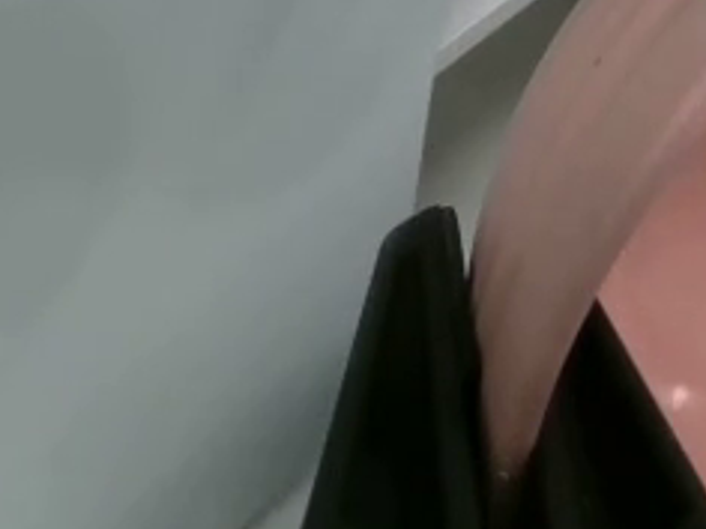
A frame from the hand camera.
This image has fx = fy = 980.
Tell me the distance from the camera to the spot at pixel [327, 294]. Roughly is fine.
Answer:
Around 40 centimeters.
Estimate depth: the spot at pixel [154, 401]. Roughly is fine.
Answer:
34 centimeters, roughly.
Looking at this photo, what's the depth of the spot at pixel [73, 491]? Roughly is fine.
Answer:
Somewhere near 34 centimeters.
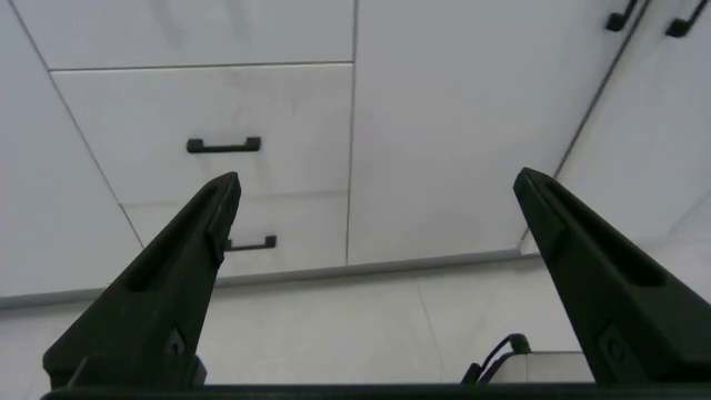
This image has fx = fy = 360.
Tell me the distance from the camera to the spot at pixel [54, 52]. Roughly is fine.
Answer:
Around 42 centimeters.
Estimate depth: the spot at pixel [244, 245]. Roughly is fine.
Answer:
67 centimeters, roughly.
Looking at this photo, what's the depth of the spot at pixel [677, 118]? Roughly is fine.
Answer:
Somewhere near 61 centimeters.
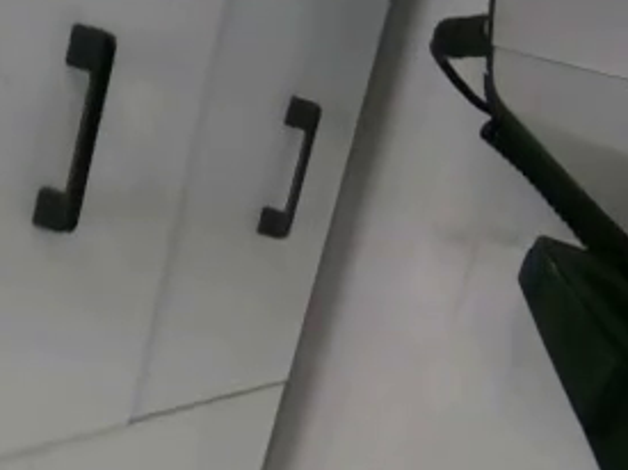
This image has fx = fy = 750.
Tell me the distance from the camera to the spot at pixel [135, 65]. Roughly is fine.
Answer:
Around 39 centimeters.
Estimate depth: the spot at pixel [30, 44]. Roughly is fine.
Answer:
34 centimeters, roughly.
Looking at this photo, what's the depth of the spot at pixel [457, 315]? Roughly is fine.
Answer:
Somewhere near 69 centimeters.
